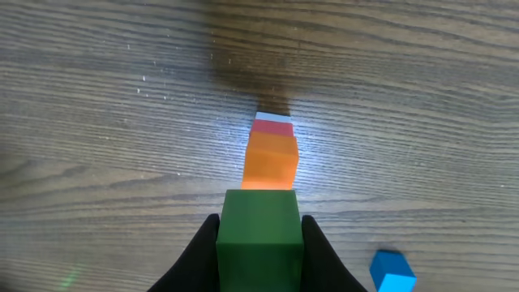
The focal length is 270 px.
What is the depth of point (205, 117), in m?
0.204
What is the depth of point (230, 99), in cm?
19.7
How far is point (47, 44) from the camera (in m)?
0.191
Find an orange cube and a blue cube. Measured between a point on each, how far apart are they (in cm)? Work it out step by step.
Orange cube: at (272, 161), depth ≈ 13.5 cm
Blue cube: at (393, 272), depth ≈ 22.2 cm
Difference in the image plane ≈ 14.5 cm
Depth difference = 22.2 − 13.5 = 8.7 cm
Distance = √(difference in the image plane² + depth difference²) = √(14.5² + 8.7²) = 16.9 cm
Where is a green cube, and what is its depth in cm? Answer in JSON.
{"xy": [259, 234], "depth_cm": 8.2}
